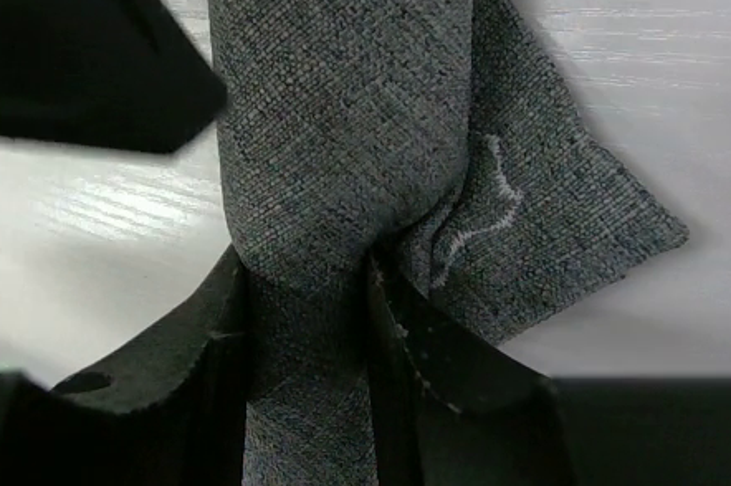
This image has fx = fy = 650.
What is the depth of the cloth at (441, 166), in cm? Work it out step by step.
Real span: about 7.3 cm
Edges: (222, 179), (612, 157)
Span in the image = sqrt((612 - 222)^2 + (179 - 157)^2) = 391 px
Depth = focal length * real span / span in the image = 650 * 7.3 / 391 = 12.1 cm
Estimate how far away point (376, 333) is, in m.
0.111
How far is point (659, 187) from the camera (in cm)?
11.5
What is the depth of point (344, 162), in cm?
11.6
